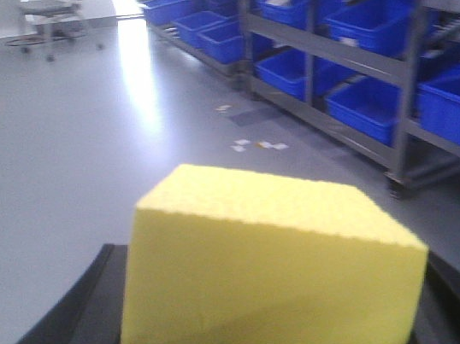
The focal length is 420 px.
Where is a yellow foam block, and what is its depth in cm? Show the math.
Location: (262, 274)
Opposite edges: (127, 267), (419, 292)
Span in the image = √((419 − 127)² + (292 − 267)²) = 293 px
Actual span ≈ 5.6 cm
Distance = focal length × actual span ÷ span in the image = 420 × 5.6 ÷ 293 = 8.0 cm
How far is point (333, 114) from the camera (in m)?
2.159
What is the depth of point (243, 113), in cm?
274.7
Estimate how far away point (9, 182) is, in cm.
208.0
